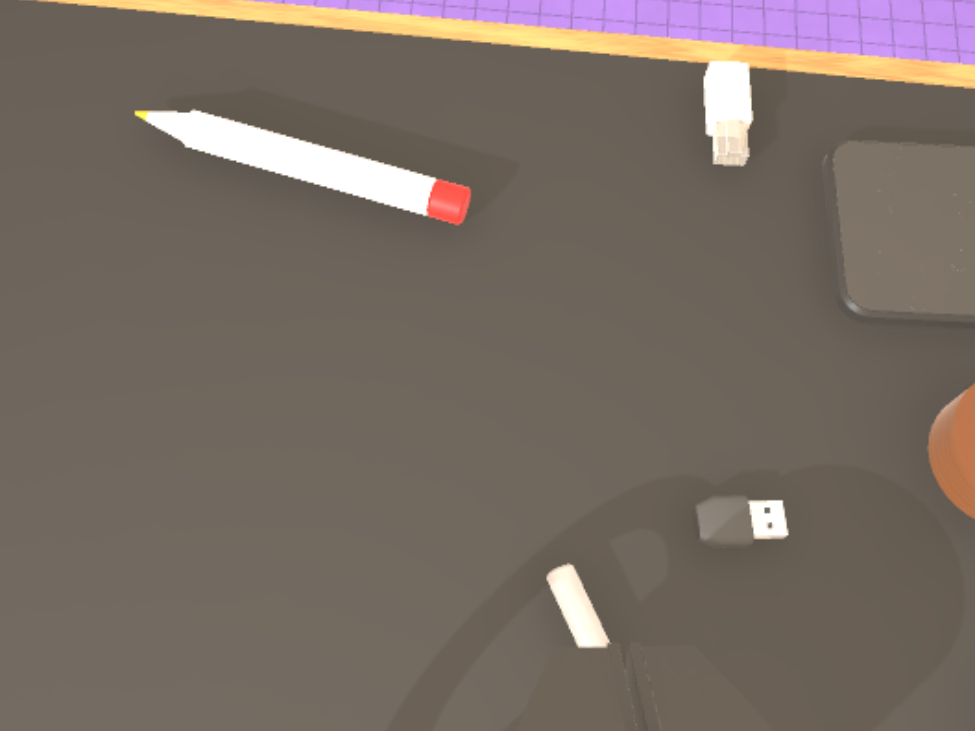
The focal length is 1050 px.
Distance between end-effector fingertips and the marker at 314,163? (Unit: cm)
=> 31.4
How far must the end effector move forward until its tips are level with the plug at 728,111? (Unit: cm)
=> 32.6
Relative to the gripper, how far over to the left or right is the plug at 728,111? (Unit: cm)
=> right 9.2
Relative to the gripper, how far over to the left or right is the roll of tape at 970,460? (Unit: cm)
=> right 15.5
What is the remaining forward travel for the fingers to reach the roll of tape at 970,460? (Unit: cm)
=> 21.1
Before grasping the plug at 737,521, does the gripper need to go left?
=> No
